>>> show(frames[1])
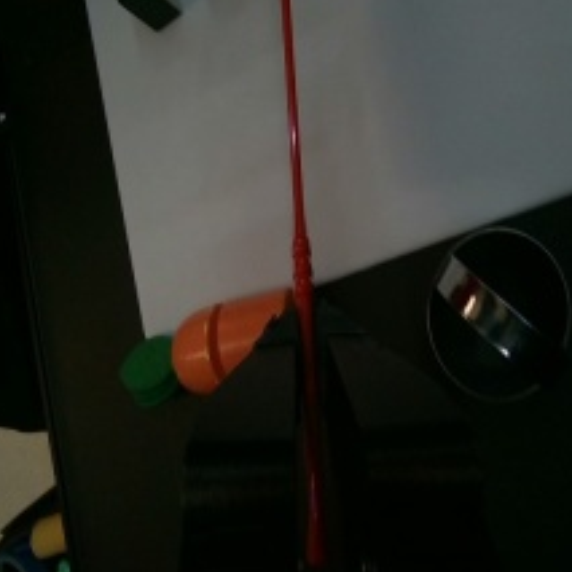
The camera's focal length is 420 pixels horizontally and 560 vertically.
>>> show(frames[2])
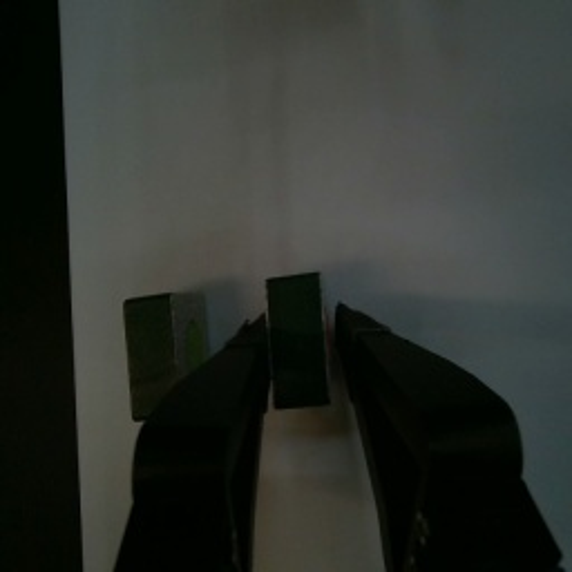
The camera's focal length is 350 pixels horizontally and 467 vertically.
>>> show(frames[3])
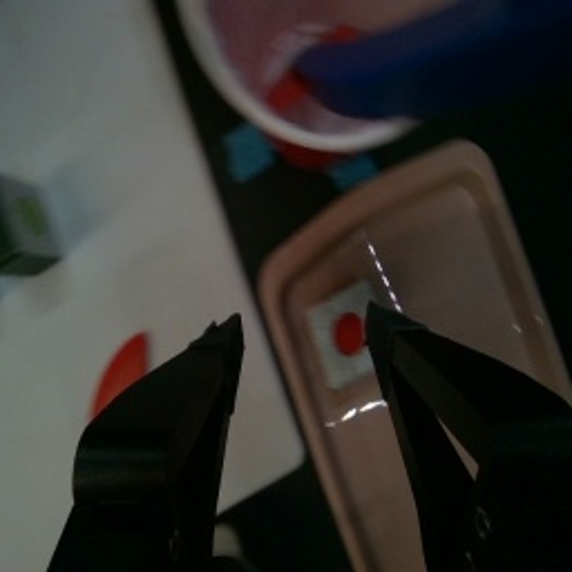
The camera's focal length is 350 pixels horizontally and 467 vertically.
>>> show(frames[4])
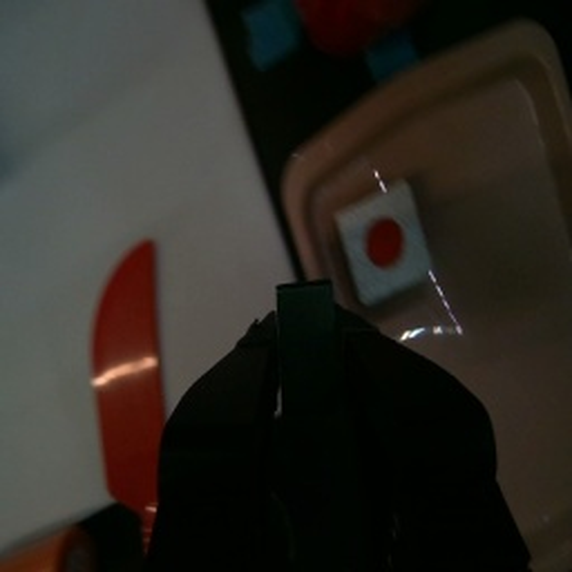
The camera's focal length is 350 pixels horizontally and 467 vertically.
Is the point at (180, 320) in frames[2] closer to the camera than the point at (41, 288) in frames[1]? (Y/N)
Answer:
Y.
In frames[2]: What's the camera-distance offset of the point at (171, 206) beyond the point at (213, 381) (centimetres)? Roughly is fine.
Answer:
Approx. 8 centimeters.
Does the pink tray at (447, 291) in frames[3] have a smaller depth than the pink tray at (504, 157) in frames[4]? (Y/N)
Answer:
N.
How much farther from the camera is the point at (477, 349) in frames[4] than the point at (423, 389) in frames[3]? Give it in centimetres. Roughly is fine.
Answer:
9 centimeters.
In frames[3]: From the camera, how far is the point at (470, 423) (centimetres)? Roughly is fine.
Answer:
Approx. 8 centimeters.
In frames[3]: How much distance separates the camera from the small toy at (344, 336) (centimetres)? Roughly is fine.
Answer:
Approx. 21 centimeters.
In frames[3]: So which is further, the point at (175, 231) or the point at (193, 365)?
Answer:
The point at (175, 231).
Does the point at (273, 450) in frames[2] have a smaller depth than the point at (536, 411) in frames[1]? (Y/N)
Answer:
Y.
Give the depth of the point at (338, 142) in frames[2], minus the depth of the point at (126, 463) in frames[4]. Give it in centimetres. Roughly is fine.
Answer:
-4 centimeters.
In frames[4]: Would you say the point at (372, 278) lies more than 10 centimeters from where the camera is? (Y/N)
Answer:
Y.
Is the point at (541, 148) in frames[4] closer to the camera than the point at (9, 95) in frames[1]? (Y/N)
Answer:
Y.
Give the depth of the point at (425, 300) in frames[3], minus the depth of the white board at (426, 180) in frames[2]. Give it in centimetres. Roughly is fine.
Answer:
6 centimeters.
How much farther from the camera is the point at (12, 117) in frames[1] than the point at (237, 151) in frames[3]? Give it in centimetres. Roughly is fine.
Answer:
11 centimeters.
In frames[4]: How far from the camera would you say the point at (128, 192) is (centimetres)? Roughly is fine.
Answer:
Approx. 19 centimeters.
